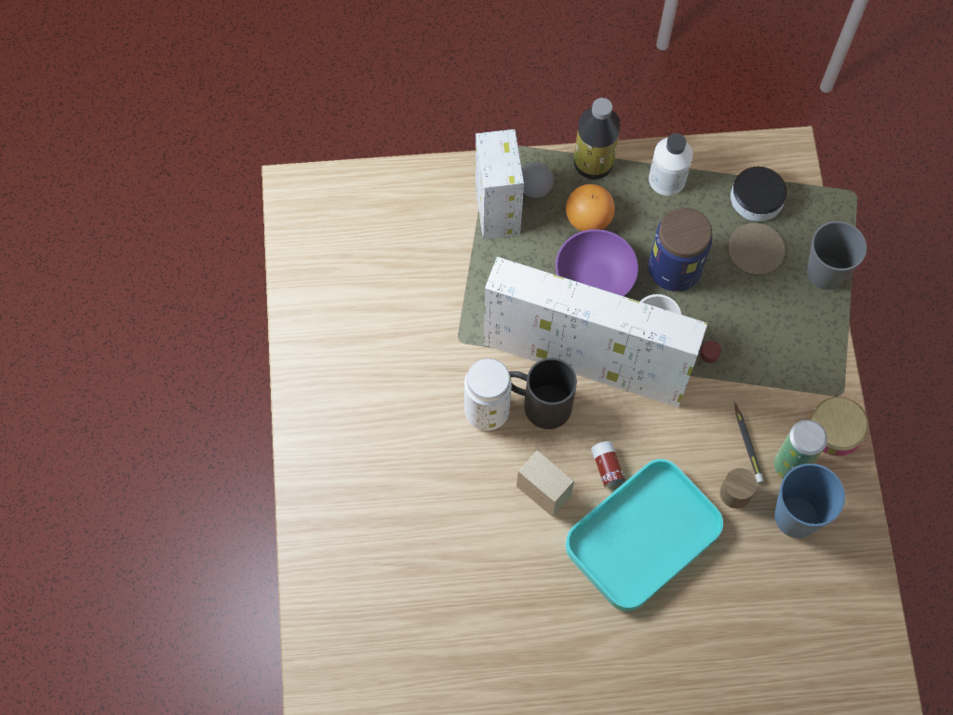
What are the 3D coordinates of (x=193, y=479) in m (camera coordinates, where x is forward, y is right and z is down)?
(3.186, -0.574, 0.248)

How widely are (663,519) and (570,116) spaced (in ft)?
4.67

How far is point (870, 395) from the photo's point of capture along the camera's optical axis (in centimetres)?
326.4

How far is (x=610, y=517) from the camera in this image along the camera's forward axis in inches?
91.09

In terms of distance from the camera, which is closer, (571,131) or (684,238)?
(684,238)

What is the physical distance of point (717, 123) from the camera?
137.86 inches

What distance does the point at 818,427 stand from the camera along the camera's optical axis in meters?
2.23

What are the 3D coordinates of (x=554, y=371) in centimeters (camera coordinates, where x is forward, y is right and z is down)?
(233.6, 11.5, 2.1)

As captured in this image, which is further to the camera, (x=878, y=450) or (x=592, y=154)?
(x=878, y=450)

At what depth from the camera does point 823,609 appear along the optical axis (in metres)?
2.27

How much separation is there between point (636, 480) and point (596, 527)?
3.71 inches

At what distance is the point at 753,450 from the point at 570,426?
27.4 centimetres

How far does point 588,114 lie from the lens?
2404 millimetres

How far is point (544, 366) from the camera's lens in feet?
7.59

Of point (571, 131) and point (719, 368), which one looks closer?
point (719, 368)

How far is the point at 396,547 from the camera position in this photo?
229.7 cm

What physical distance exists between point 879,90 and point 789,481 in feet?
5.13

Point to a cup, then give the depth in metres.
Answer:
(808,500), 2.321 metres

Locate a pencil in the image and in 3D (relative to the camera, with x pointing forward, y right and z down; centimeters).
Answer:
(748, 445), at (234.9, 40.7, 13.1)
